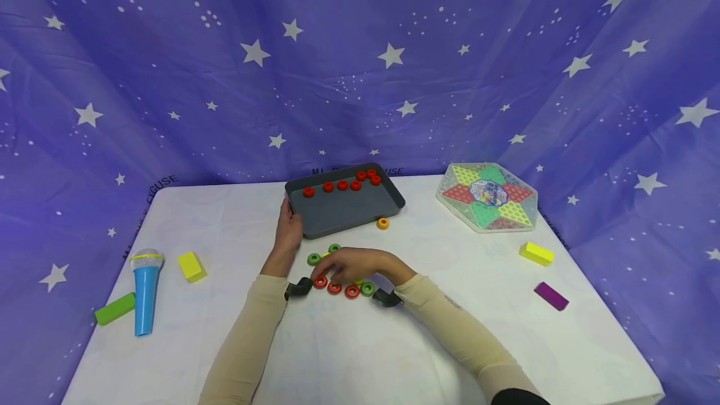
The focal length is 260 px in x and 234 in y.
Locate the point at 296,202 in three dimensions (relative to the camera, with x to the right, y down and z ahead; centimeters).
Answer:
(-16.1, -0.1, 66.0)

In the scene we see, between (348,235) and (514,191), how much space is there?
19.50 inches

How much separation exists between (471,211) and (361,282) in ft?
1.186

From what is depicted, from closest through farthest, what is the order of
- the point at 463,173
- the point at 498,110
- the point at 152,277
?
the point at 152,277
the point at 498,110
the point at 463,173

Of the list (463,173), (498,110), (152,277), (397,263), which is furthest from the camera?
(463,173)

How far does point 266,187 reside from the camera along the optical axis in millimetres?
688

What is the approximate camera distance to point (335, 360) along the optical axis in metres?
0.445

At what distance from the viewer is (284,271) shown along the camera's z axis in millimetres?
491

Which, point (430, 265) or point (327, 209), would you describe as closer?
point (430, 265)

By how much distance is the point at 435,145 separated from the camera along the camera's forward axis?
0.694 m

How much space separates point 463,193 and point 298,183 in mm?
448

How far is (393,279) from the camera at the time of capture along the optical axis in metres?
0.448

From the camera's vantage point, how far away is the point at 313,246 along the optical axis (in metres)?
0.584

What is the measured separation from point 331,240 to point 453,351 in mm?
330

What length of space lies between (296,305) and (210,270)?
19.6 cm

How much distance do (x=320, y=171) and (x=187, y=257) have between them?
39.3cm

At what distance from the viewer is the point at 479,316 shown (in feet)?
1.703

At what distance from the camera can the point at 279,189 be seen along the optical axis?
0.681 meters

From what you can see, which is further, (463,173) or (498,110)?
(463,173)

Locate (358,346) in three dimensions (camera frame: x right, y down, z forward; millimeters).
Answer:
(-2, 285, 458)

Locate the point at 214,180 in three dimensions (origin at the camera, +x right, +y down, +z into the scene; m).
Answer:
(-0.389, -0.066, 0.692)

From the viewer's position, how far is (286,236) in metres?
0.504

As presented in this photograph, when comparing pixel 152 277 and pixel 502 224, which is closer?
pixel 152 277
